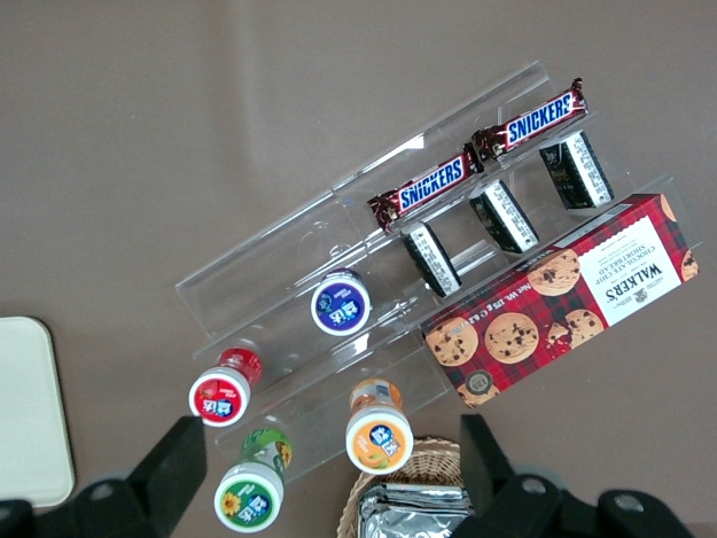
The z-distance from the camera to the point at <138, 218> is 0.57 m.
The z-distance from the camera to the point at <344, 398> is 0.57 m.
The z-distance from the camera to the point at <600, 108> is 0.56 m.
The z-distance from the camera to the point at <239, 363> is 0.46 m.
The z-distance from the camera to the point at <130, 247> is 0.57 m.
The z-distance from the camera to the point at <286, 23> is 0.54 m.
